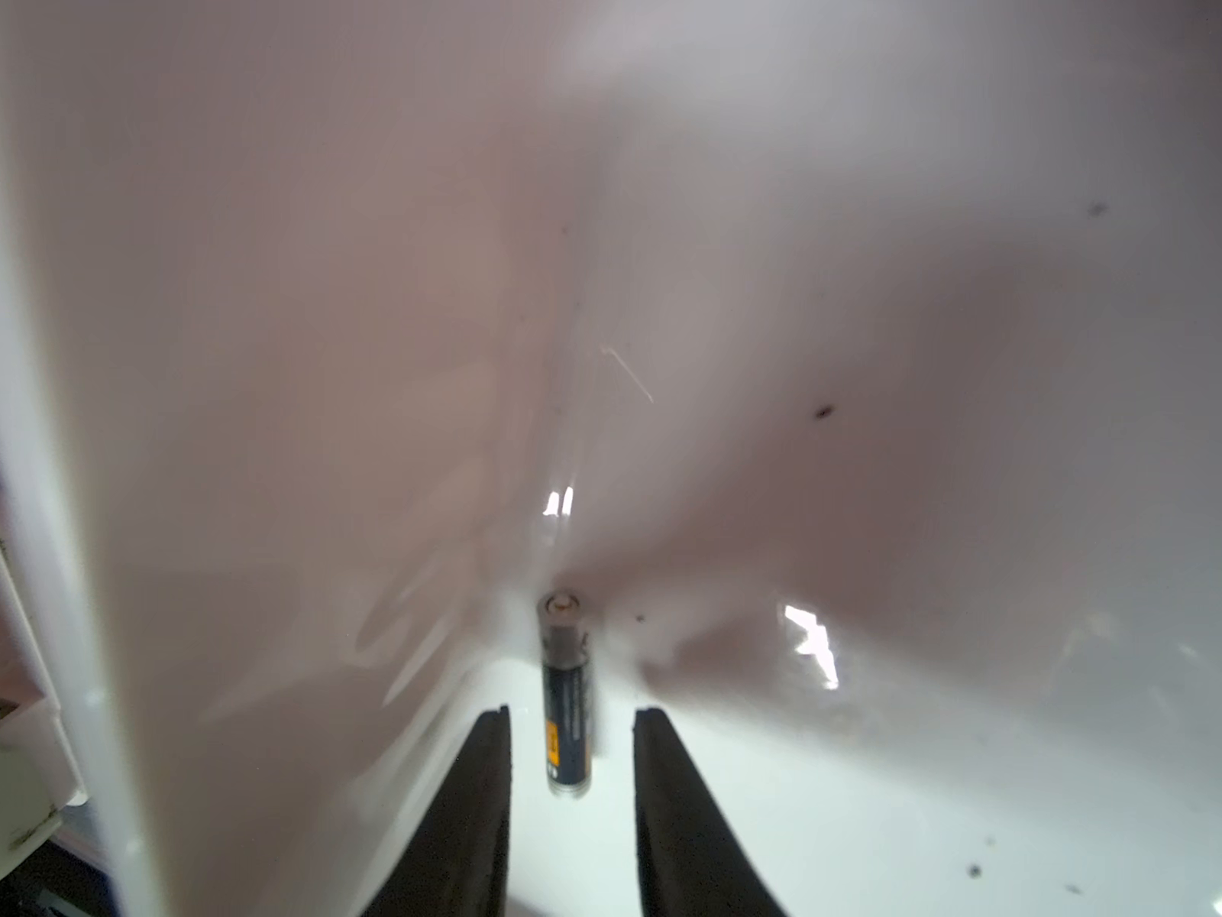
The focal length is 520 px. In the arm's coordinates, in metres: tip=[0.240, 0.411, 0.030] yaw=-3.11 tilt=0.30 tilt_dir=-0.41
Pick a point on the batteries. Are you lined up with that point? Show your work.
Batteries: at (562, 698)
Going straight down, the gripper lands at: (579, 703)
Gap right in the image ≈ -0.003 m
Gap up in the image ≈ 0.001 m
Image right, in the arm's axes = (cos(yaw), sin(yaw)) = (cos(-3.11), sin(-3.11)) = (-1.000, -0.032)
Image up, in the arm's axes = (-sin(yaw), cos(yaw)) = (0.032, -1.000)
Move = gap right × image right + gap up × image up = -0.003 × (-1.000, -0.032) + 0.001 × (0.032, -1.000) = (0.003, -0.001) m
New position = tip + move = (0.240, 0.411) + (0.003, -0.001) = (0.243, 0.410) m
Length of the move = √(0.003² + (-0.001)²) = 0.003 m
Lined up (within 0.02 m)? 0.003 < 0.02, so yes
